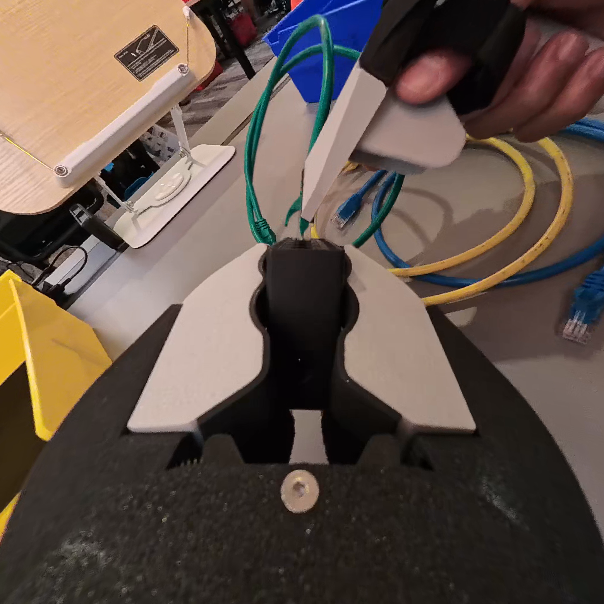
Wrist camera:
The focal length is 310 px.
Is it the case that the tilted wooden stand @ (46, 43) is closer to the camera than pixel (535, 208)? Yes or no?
No.
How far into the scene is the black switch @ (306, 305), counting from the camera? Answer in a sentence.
The depth is 9.5 cm.
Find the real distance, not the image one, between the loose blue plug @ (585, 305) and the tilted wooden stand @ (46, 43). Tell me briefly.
Best guess: 55.7 cm.
